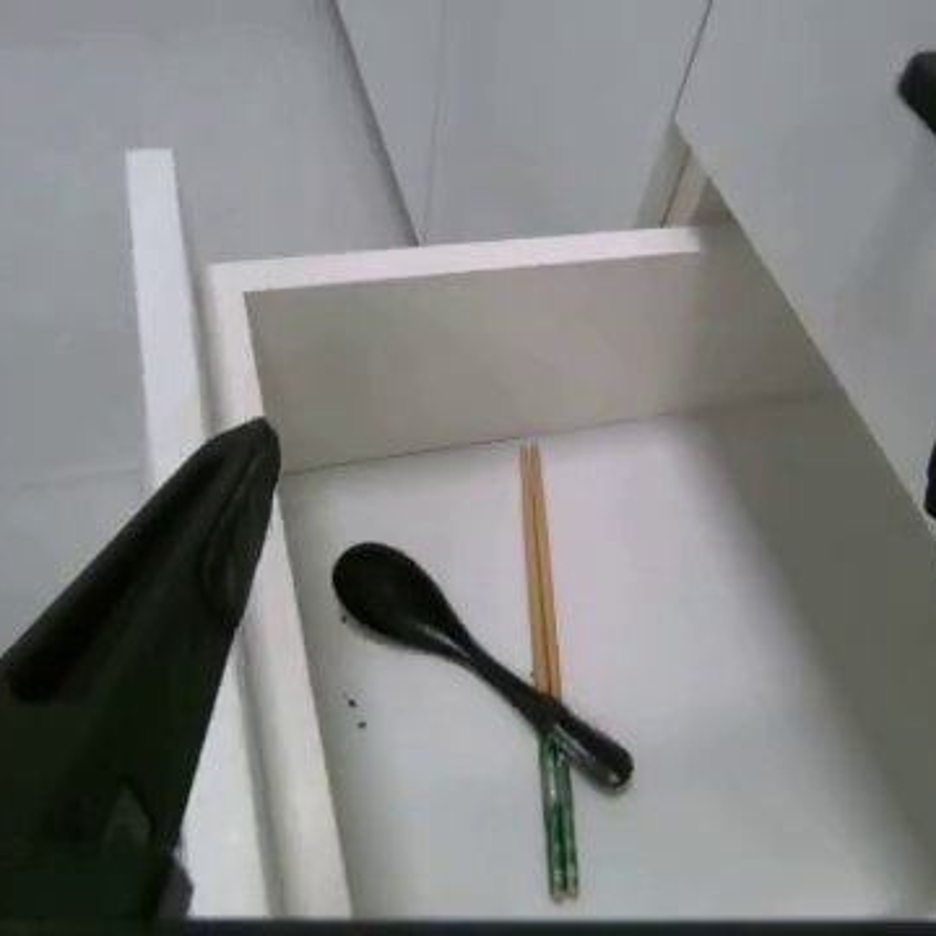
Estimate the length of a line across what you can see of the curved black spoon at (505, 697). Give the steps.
Physical size: about 16.9 cm
Edge pixels: (343, 553), (609, 790)
Size in pixels = sqrt((609 - 343)^2 + (790 - 553)^2) = 356 px
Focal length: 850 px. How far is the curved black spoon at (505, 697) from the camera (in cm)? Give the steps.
Distance = focal length * physical size / size in pixels = 850 * 16.9 / 356 = 40.4 cm
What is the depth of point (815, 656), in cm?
43.3
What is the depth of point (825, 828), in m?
0.392
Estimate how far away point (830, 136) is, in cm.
30.5
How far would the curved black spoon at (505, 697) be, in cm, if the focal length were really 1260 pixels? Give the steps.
Distance = focal length * physical size / size in pixels = 1260 * 16.9 / 356 = 59.8 cm
